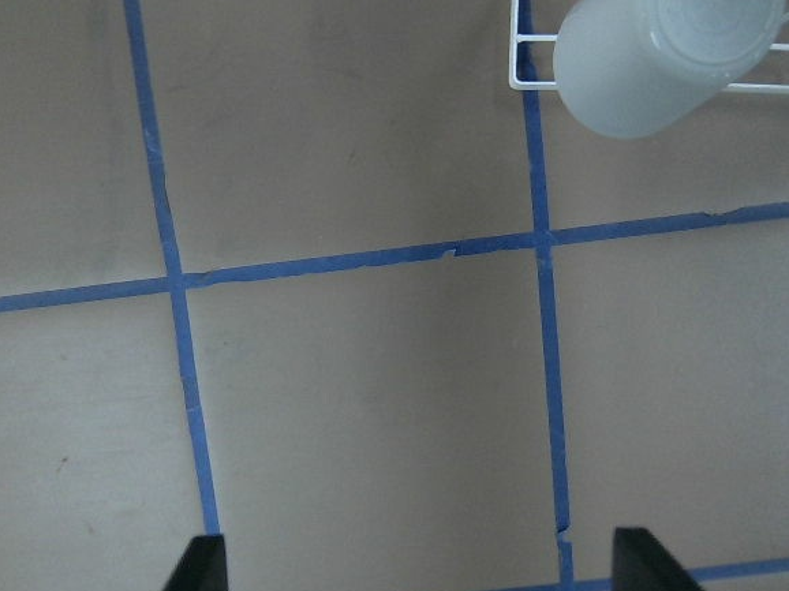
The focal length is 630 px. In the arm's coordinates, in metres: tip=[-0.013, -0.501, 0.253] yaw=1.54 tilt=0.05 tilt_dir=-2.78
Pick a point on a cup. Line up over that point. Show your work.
Cup: pixel (653, 58)
Where the gripper would land: (395, 376)
Error right in the picture ≈ 0.098 m
Error up in the picture ≈ 0.148 m
Picture right, in the arm's axes = (cos(yaw), sin(yaw)) = (cos(1.54), sin(1.54)) = (0.031, 1.000)
Picture up, in the arm's axes = (-sin(yaw), cos(yaw)) = (-1.000, 0.031)
Move = error right × picture right + error up × picture up = 0.098 × (0.031, 1.000) + 0.148 × (-1.000, 0.031) = (-0.145, 0.103) m
Target = tip + move = (-0.013, -0.501) + (-0.145, 0.103) = (-0.158, -0.398) m
Length of the move = √((-0.145)² + 0.103²) = 0.178 m
Lined up before moving (within 0.02 m)? 0.178 ≥ 0.02, so no
